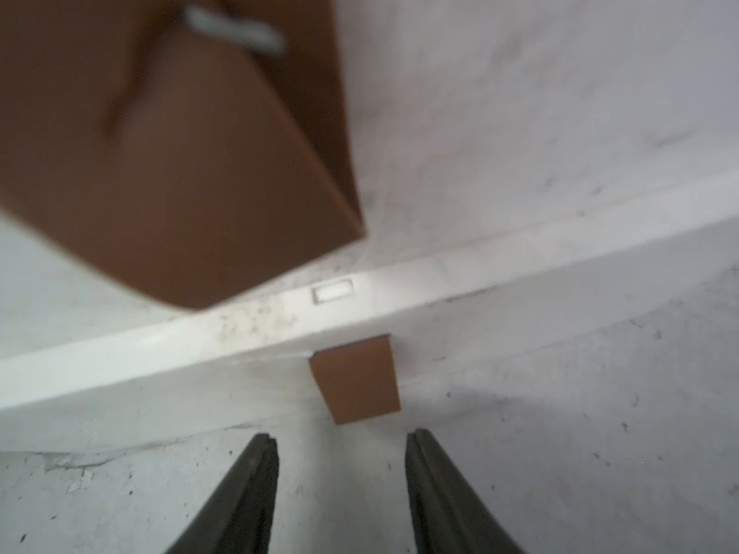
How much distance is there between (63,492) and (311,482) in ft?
0.34

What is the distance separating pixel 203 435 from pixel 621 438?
158 millimetres

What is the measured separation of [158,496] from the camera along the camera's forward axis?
116 millimetres

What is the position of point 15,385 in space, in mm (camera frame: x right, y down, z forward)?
(-81, 23, 64)

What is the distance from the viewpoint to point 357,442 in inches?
4.81

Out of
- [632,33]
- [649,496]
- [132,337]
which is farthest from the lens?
[649,496]

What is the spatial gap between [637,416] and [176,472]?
0.18 m

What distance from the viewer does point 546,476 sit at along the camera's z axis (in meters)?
0.12

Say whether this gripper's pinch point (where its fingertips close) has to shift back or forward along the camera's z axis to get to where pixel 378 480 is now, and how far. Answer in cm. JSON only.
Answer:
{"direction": "forward", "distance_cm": 2.1}

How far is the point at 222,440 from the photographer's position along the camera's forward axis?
124 mm

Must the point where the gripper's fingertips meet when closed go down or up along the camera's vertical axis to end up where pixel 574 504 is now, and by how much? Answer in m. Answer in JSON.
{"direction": "down", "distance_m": 0.021}

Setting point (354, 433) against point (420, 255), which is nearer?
point (420, 255)

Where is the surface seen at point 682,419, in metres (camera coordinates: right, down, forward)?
(0.109, 0.047, 0.122)

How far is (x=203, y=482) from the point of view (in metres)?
0.12

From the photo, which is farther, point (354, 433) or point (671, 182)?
point (354, 433)

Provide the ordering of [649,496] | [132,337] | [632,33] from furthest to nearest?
[649,496], [132,337], [632,33]

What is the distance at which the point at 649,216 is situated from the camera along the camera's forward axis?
7.1 cm

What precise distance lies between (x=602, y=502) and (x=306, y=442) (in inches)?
4.02

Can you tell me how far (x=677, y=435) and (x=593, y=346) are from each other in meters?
0.03

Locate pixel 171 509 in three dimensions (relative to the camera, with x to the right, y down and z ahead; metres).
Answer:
(-0.077, 0.084, 0.114)

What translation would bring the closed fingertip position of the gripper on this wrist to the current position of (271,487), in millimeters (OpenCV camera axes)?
(-21, 11, -2)

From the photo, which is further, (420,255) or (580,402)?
(580,402)

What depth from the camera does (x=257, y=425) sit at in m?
0.13

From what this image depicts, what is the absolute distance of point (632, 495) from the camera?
0.369 ft

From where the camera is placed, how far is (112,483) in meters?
0.12

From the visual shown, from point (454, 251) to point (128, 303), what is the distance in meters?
0.07

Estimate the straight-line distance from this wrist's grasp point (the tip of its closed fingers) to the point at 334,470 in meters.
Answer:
0.03
